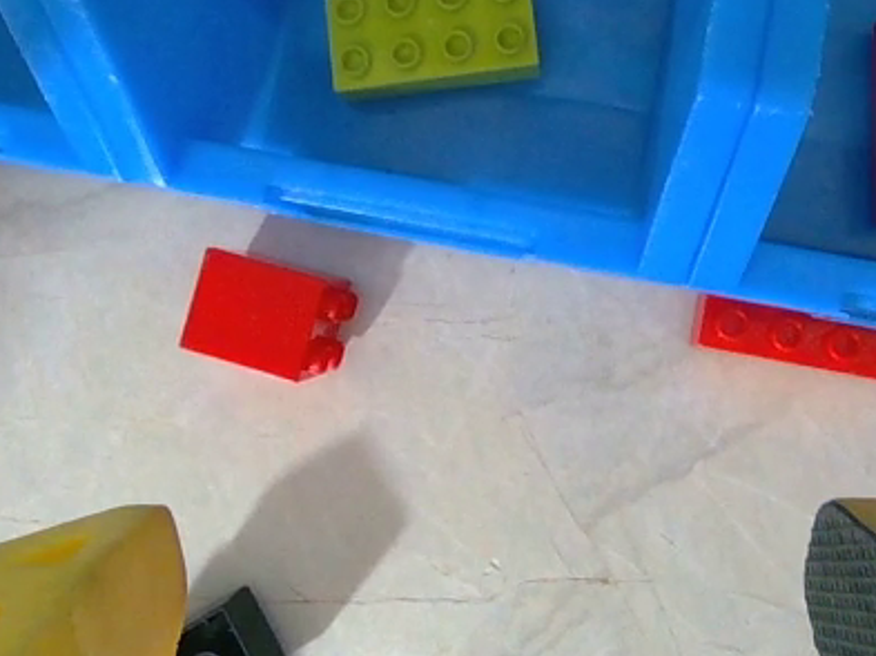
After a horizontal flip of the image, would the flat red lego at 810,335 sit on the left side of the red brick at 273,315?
yes
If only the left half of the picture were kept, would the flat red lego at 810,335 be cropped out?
yes
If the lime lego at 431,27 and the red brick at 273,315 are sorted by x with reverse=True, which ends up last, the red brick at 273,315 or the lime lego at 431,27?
the red brick
